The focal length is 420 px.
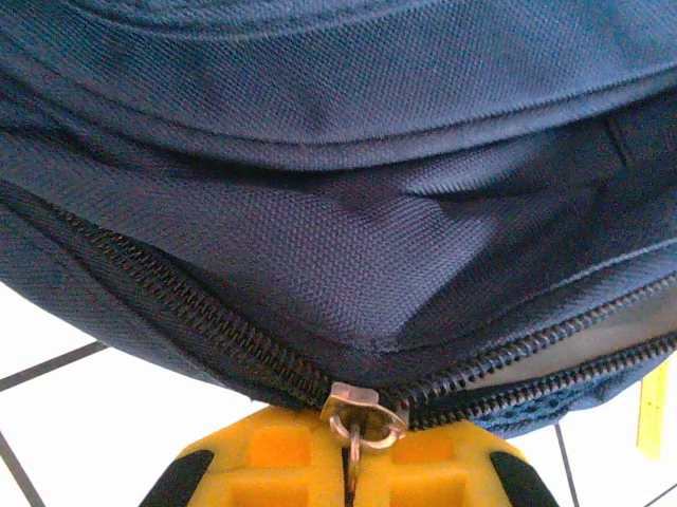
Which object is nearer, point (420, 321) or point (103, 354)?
point (420, 321)

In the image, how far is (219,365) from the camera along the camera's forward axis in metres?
0.081

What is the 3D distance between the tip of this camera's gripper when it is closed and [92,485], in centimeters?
10.6

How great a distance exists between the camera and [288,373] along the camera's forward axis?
0.258 ft

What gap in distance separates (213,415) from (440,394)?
10.1 cm

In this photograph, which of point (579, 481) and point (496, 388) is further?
point (579, 481)

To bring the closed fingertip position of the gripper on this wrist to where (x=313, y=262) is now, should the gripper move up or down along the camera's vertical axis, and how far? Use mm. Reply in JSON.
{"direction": "up", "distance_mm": 33}

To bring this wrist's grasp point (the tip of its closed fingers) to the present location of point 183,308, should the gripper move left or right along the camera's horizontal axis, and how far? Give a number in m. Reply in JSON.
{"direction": "left", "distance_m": 0.031}

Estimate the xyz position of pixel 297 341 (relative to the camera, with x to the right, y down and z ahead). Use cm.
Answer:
(-0.7, 1.6, 8.0)

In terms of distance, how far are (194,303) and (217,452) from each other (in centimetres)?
2.8

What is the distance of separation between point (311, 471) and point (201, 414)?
10.2cm

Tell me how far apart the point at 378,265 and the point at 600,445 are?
205 mm

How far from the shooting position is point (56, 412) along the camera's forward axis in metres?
0.134

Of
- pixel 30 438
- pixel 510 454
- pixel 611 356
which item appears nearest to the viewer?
pixel 510 454

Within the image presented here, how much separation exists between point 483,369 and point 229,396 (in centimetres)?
10.4

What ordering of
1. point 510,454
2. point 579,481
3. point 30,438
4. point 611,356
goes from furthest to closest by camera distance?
1. point 579,481
2. point 30,438
3. point 611,356
4. point 510,454

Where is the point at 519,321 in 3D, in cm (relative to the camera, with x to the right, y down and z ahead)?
(3.4, 1.2, 7.8)

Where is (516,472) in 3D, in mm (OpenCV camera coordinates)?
(26, 31, 60)

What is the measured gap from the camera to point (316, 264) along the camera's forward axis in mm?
78

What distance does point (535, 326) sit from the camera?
7.7cm

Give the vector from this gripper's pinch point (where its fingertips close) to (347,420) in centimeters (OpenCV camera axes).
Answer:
(0.0, -0.6, -2.2)

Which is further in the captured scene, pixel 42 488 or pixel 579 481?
pixel 579 481

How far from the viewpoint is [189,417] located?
147 mm

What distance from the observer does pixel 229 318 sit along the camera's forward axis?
0.081 metres

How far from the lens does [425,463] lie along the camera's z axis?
0.205 ft

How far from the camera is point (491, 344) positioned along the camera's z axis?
0.253 ft
